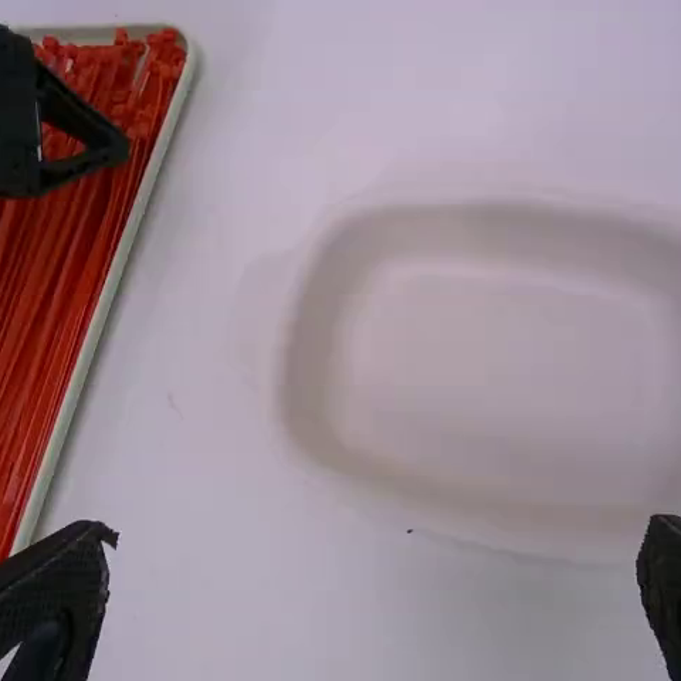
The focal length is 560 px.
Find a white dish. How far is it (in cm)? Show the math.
Position in the image: (521, 375)
Edge pixels: (505, 547), (536, 202)
Apparent size = √((536 - 505)² + (547 - 202)²) = 346 px
True size ≈ 14.6 cm
Depth = focal length · true size / apparent size = 560 · 14.6 / 346 = 23.6 cm
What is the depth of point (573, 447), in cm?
24.2
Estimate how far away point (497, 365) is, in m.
0.26
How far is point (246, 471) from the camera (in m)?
0.28
